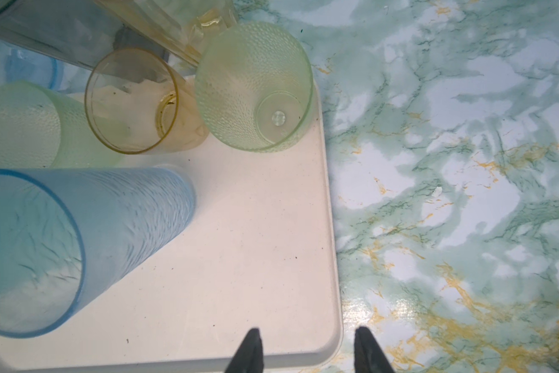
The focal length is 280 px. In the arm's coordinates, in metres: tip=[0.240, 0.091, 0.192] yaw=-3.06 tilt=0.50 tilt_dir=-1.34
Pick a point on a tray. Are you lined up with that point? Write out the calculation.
Tray: at (246, 271)
Going straight down, the gripper lands at: (319, 242)
Error right in the image ~ -0.072 m
Error up in the image ~ -0.028 m
Image right, in the arm's axes = (cos(yaw), sin(yaw)) = (cos(-3.06), sin(-3.06)) = (-0.997, -0.082)
Image up, in the arm's axes = (-sin(yaw), cos(yaw)) = (0.082, -0.997)
Move = error right * image right + error up * image up = -0.072 * (-0.997, -0.082) + (-0.028) * (0.082, -0.997) = (0.069, 0.034) m
Goal = tip + move = (0.240, 0.091) + (0.069, 0.034) = (0.309, 0.125) m
Length of the move = sqrt(0.069**2 + 0.034**2) = 0.077 m
Lined up (within 0.02 m)? 0.077 >= 0.02, so no
